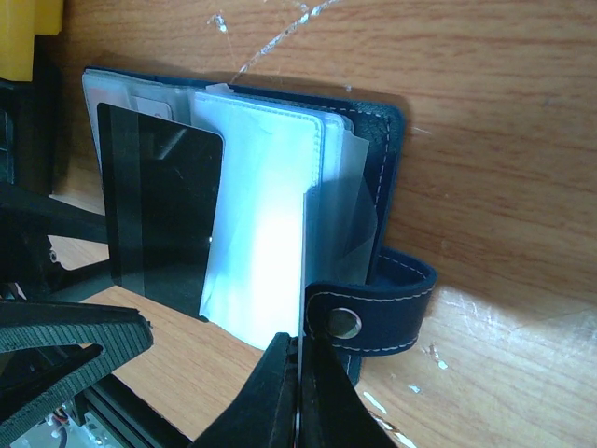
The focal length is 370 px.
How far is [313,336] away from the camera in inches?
3.45

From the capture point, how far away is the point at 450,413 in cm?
11.6

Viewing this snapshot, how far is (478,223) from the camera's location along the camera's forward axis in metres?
0.094

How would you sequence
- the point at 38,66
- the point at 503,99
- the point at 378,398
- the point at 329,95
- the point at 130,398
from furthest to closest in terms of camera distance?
1. the point at 130,398
2. the point at 38,66
3. the point at 378,398
4. the point at 329,95
5. the point at 503,99

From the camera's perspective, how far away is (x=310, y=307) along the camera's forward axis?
0.299ft

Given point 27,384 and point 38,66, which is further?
point 38,66

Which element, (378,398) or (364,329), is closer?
(364,329)

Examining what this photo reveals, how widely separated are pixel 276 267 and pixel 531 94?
88 mm

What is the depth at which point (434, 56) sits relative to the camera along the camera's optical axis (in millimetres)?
89

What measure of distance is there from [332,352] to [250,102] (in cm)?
7.7

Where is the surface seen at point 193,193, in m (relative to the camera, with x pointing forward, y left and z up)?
(0.135, 0.039, 0.011)

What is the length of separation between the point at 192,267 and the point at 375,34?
10.9cm

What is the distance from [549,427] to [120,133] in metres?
0.167

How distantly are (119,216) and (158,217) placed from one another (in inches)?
0.78

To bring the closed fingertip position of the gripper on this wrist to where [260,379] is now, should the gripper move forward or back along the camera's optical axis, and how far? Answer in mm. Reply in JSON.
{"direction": "back", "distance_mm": 27}

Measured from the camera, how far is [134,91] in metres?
0.146

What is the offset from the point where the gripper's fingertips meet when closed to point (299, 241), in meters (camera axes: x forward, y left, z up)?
(0.023, 0.001, 0.026)

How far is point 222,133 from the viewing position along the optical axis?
123mm

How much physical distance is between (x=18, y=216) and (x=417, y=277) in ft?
0.533

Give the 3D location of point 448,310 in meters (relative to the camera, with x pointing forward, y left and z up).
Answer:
(0.107, -0.044, -0.026)

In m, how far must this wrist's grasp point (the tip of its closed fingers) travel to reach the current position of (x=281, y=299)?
0.037

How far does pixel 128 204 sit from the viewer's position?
0.488 feet

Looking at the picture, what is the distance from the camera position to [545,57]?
0.077 meters

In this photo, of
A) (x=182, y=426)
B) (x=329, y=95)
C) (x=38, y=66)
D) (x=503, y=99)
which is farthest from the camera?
(x=182, y=426)

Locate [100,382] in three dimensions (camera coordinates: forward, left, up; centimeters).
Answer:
(32.4, 17.7, -14.3)

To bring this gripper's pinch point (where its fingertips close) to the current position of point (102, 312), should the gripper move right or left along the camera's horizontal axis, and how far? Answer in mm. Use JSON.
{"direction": "left", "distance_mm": 66}

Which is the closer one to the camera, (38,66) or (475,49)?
(475,49)
